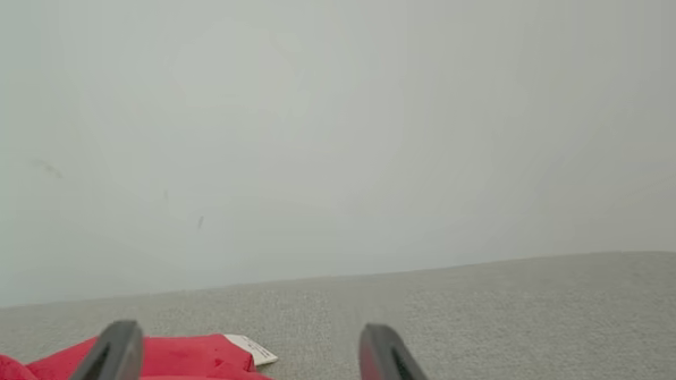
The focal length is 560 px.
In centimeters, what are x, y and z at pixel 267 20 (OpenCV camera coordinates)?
(-7.3, -16.5, 59.0)

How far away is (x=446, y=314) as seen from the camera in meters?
0.37

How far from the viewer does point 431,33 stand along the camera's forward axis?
1.986 ft

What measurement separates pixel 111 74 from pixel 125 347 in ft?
1.82

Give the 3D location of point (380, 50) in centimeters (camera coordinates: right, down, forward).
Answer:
(3.9, -13.6, 60.6)

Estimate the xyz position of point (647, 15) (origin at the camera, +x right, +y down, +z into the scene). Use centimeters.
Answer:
(29.4, -16.3, 61.7)

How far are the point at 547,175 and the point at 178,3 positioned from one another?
1.388 feet

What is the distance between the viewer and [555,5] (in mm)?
609

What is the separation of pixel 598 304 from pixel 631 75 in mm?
334

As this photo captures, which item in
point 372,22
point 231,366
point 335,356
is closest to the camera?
point 231,366

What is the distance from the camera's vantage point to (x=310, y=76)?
0.60m

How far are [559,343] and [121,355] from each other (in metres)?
0.30

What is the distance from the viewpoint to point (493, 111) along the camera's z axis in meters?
0.63

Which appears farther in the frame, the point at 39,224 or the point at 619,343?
the point at 39,224

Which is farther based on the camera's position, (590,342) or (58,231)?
(58,231)

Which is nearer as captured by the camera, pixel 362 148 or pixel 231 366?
pixel 231 366

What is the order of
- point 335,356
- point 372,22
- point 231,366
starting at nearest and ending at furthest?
point 231,366, point 335,356, point 372,22

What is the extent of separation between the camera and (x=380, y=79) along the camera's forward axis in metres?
0.61

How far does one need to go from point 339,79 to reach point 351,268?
0.678 ft

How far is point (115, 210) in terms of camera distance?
0.62 metres

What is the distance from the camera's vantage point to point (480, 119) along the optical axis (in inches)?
24.73

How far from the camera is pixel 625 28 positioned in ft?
2.03

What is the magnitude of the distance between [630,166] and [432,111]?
8.72 inches
